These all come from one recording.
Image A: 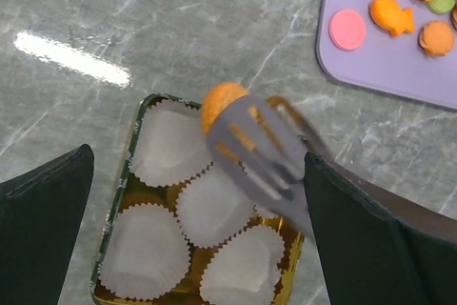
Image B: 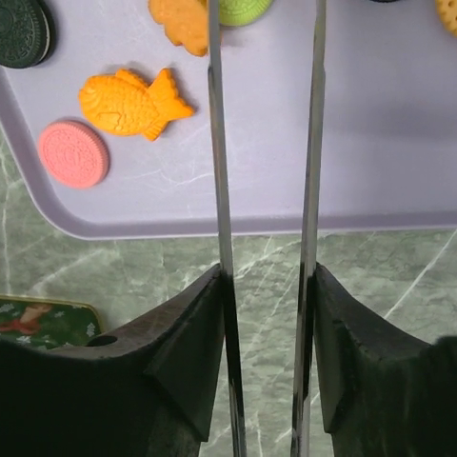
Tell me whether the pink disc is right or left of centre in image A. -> right
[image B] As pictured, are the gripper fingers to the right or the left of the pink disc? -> right
